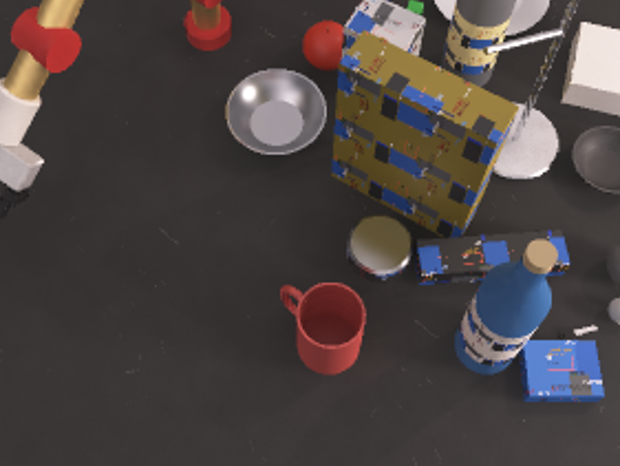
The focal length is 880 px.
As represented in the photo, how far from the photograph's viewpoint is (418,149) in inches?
40.83

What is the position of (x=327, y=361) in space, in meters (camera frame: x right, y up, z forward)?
(0.021, -0.152, 1.060)

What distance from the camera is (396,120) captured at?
101.1cm

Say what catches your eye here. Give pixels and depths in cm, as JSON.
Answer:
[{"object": "bowl", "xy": [276, 111], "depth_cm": 126.6}]

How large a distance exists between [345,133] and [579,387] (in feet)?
1.38

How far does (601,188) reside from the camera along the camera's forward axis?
1189mm

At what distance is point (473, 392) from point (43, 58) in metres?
0.65

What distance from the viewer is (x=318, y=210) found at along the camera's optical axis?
1206mm

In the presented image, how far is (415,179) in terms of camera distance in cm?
110.2

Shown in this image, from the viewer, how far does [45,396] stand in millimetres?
1099

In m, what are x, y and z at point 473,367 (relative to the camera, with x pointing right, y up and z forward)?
(0.202, -0.166, 1.108)

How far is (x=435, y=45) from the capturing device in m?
1.32

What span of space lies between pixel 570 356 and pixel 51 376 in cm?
64.6

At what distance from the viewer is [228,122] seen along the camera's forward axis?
1220 mm
